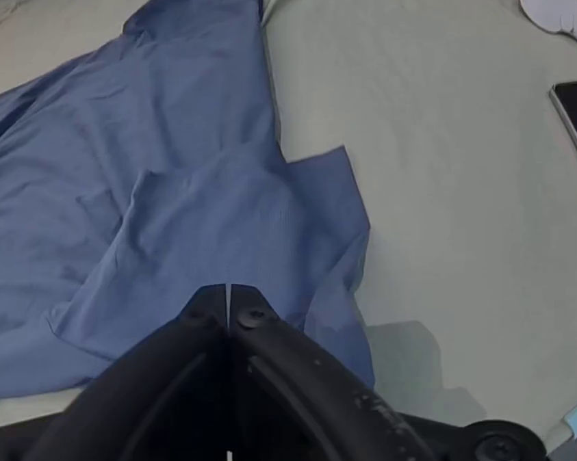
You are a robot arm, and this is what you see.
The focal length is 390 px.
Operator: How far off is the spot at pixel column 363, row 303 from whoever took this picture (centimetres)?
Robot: approximately 23.7 cm
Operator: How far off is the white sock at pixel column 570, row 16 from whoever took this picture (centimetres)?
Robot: approximately 29.8 cm
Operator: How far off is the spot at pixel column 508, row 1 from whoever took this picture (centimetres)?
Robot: approximately 35.6 cm
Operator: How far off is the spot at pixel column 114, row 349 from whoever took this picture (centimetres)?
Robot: approximately 22.7 cm
